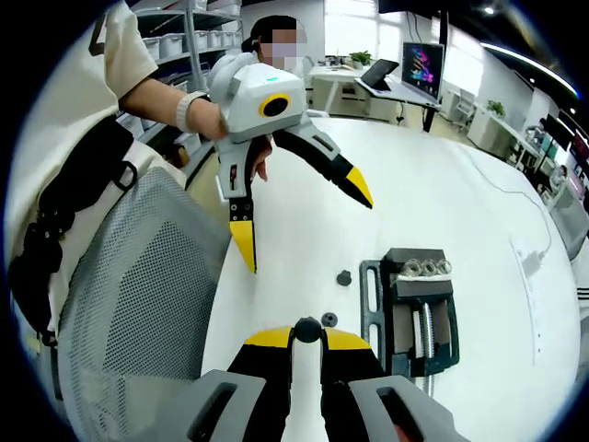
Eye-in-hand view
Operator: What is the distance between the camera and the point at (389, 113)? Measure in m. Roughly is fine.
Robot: 2.3 metres
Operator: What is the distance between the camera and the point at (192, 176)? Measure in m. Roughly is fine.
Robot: 1.5 metres
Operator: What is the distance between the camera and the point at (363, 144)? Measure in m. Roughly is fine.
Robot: 0.4 metres
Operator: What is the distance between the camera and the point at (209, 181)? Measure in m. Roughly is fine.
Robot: 1.6 metres
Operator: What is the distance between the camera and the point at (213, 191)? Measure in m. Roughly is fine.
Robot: 1.5 metres
